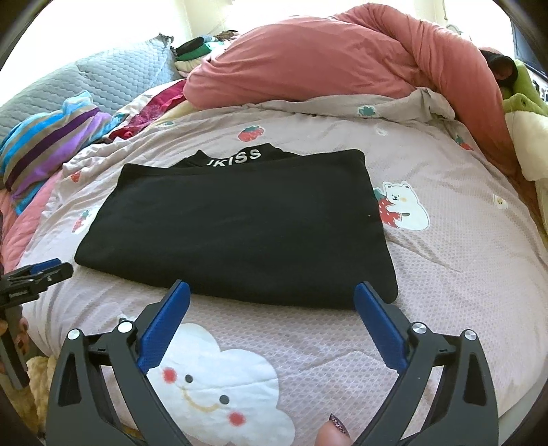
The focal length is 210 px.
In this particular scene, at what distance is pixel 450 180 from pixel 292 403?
344 millimetres

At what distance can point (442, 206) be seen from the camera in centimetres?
20.7

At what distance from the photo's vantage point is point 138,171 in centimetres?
31.7

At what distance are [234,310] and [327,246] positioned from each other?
9.9 centimetres

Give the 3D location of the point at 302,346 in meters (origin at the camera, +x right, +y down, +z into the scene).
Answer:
(0.023, 0.091, 0.139)

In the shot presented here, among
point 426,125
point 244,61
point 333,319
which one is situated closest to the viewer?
point 333,319

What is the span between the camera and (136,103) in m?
0.749

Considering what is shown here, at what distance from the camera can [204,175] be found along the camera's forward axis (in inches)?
12.38

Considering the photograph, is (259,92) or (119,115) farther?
(119,115)

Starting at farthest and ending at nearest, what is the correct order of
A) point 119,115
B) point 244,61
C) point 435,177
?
point 119,115, point 244,61, point 435,177

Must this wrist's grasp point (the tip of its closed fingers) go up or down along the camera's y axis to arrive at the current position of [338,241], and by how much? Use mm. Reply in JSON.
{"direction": "up", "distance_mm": 23}

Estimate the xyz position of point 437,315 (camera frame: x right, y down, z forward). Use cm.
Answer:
(14.1, 7.7, 12.6)

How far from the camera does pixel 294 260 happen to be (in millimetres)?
174

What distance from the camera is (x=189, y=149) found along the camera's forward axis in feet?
1.367

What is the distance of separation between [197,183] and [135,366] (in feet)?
0.929

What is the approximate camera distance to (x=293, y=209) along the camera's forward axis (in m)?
0.218

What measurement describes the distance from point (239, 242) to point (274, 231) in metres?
0.035

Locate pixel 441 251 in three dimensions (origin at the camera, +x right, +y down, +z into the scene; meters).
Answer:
(0.180, 0.028, 0.169)

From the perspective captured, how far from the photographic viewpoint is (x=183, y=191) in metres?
0.284

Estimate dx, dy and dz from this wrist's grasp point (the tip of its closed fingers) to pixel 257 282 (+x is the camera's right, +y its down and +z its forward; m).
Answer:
(-0.013, 0.009, 0.036)

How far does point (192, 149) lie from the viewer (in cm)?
41.0

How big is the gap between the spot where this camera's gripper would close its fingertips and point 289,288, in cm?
3.4

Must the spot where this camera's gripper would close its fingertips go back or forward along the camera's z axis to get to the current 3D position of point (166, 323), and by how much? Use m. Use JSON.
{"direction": "back", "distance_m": 0.048}

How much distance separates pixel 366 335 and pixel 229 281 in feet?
0.394

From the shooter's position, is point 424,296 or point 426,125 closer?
point 424,296

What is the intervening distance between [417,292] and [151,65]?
187.1 cm

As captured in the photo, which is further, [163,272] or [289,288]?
[163,272]
